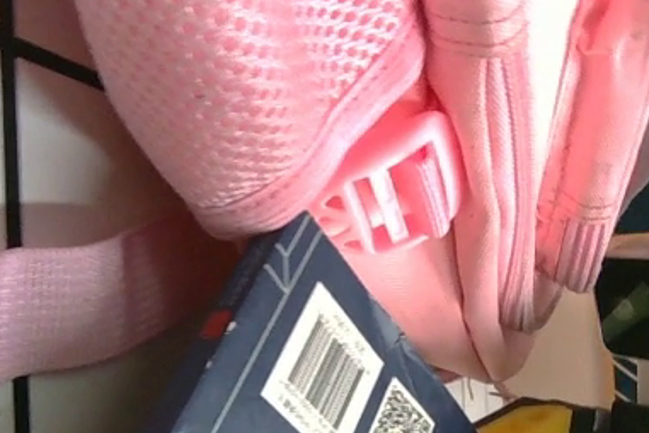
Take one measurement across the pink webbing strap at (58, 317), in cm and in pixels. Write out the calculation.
Physical size ≈ 2.5 cm
Edges: (37, 249), (73, 366)
Size in pixels = √((73 − 37)² + (366 − 249)²) = 122 px
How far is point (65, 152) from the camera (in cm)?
14.1
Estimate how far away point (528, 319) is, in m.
0.208
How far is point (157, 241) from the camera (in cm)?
16.0
